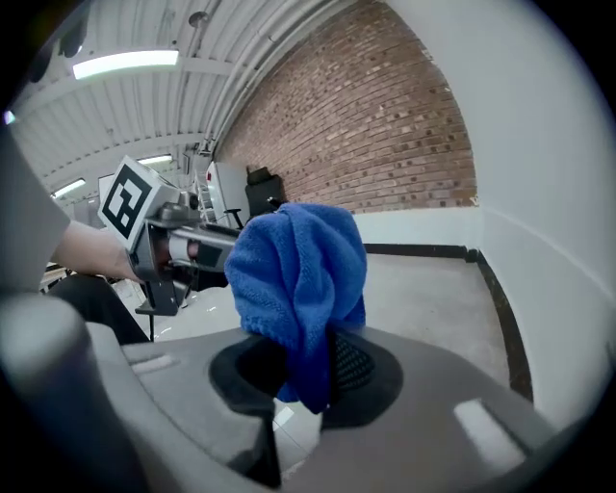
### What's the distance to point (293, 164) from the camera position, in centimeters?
Its depth is about 154.5 cm.

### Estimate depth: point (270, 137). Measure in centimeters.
Point (270, 137) sits about 162.4 cm away.

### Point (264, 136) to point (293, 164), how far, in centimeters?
Approximately 75.2 cm.

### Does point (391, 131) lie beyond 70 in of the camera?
no

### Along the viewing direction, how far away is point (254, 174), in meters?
1.738 m from the camera.

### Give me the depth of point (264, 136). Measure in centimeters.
Roughly 170.2 cm.

